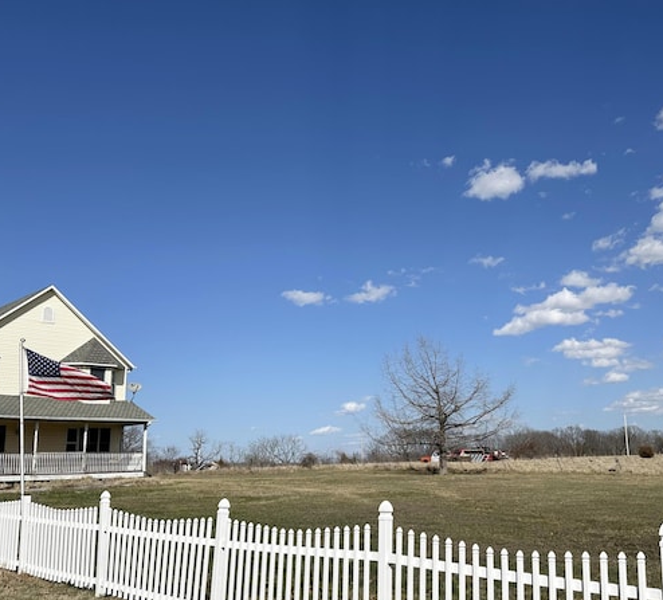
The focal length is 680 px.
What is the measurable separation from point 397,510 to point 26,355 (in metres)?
10.3

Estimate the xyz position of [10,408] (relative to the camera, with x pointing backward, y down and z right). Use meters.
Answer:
(-30.09, 4.95, -14.59)

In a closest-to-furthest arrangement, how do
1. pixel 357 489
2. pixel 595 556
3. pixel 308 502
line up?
pixel 595 556
pixel 308 502
pixel 357 489

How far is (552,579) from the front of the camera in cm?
484

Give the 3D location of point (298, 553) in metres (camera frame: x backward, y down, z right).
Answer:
(-6.51, 2.48, -0.32)

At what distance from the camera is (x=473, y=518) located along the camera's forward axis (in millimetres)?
16002

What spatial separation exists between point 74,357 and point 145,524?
27928 mm

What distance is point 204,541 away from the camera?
24.1ft

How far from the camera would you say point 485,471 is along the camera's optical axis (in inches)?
1655

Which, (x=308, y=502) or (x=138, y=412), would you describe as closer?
(x=308, y=502)

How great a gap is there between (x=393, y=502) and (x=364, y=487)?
7.35 metres

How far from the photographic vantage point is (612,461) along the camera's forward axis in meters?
48.7

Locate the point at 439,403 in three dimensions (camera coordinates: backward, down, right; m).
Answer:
(-43.00, 6.58, 6.81)

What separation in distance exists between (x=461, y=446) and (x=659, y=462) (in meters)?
13.5

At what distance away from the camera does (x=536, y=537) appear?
12.8 m

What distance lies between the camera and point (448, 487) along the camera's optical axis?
91.4 feet

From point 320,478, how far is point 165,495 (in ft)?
48.3

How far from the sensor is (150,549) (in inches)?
313

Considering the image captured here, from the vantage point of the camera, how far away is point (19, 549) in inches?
396

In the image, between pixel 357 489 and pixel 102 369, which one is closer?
pixel 357 489

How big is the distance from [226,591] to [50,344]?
29711 millimetres

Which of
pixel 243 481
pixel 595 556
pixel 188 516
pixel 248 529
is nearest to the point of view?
pixel 248 529

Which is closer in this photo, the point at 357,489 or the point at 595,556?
the point at 595,556
